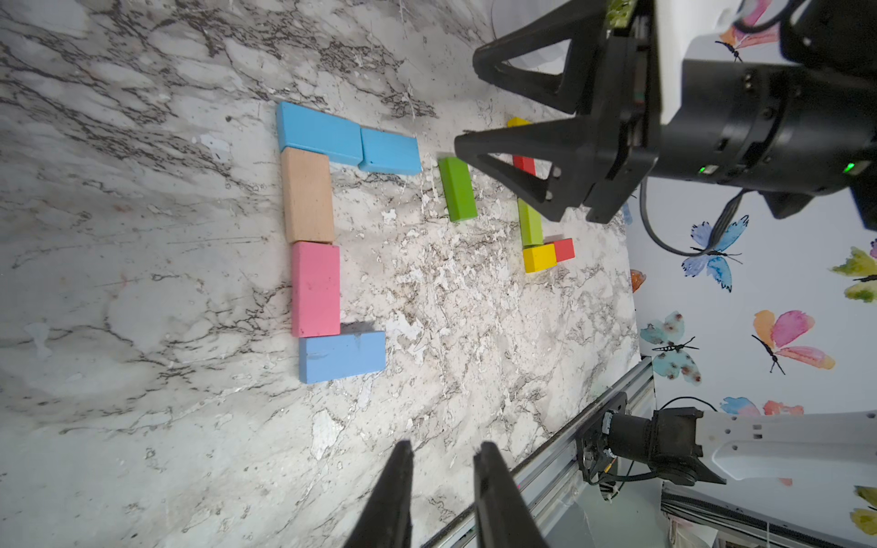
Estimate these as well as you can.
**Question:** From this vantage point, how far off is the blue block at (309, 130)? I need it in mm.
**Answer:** 219 millimeters.

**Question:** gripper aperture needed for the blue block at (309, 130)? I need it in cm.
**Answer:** 3.0 centimeters.

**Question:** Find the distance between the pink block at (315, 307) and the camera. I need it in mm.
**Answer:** 208 millimeters.

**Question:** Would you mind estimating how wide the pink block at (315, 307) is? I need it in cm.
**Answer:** 3.0 centimeters.

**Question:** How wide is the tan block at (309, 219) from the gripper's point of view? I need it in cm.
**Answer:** 3.2 centimeters.

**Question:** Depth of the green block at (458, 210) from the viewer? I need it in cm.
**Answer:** 31.2 centimeters.

